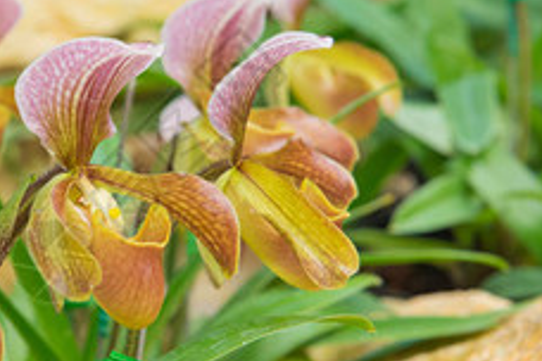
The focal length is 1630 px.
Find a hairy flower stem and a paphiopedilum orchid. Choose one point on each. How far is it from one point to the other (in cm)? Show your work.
Hairy flower stem: at (519, 17), depth ≈ 82.4 cm
Paphiopedilum orchid: at (89, 188), depth ≈ 45.0 cm
Difference in the image plane ≈ 21.9 cm
Depth difference = 82.4 - 45.0 = 37.4 cm
Total distance = sqrt(difference in the image plane^2 + depth difference^2) = sqrt(21.9^2 + 37.4^2) = 43.3 cm
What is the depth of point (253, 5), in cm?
50.8
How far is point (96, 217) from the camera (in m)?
0.44
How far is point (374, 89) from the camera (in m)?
0.60
